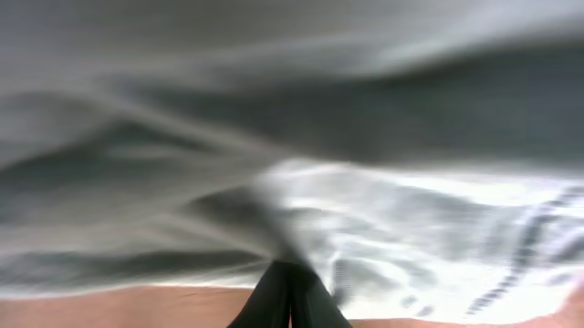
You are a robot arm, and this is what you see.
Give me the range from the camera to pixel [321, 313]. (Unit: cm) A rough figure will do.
~6 centimetres
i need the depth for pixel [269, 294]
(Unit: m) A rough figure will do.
~0.07 metres
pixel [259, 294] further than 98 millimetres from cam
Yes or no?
no
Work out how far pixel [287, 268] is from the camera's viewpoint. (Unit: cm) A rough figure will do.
~8 centimetres
